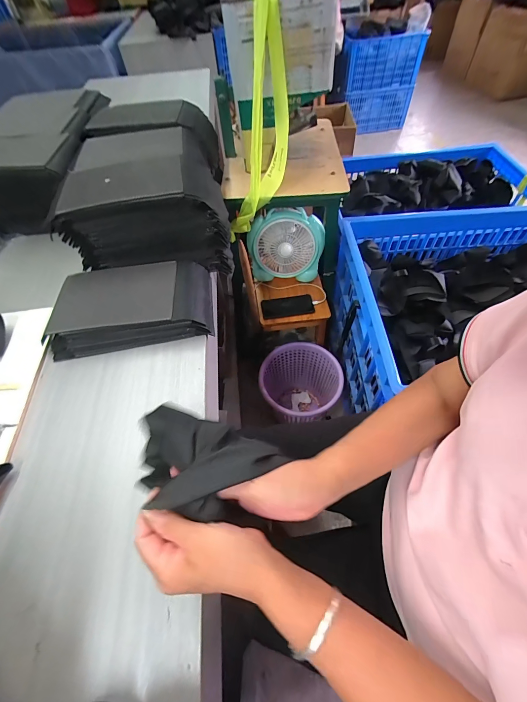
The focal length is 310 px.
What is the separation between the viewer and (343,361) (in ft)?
3.543

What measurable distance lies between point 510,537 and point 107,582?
0.431m

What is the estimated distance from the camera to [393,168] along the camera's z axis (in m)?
1.347

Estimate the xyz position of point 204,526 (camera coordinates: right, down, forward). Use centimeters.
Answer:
(-5.4, 16.0, 27.8)

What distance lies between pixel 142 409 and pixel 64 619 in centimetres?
26.2

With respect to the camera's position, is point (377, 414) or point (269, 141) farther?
point (269, 141)

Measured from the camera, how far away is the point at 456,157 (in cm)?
128.9

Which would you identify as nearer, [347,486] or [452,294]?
[347,486]

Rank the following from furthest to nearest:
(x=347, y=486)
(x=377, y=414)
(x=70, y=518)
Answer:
(x=70, y=518)
(x=377, y=414)
(x=347, y=486)

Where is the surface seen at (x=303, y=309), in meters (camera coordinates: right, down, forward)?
(0.148, -0.156, 1.138)

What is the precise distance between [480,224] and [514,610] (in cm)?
108.7

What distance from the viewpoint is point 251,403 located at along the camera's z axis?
3.983 ft

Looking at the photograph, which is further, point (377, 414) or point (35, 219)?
point (35, 219)

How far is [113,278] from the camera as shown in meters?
0.598

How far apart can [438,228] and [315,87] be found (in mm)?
576

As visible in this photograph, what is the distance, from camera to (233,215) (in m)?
0.828

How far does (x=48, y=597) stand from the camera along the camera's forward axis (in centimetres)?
36.3

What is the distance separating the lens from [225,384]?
1065mm

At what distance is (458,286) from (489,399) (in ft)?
2.695

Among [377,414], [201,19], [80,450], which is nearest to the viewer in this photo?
[377,414]

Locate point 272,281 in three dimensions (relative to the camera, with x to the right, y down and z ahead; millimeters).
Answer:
(29, -233, 1026)

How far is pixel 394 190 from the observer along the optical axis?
4.116 ft

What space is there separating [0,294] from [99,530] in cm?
54.8
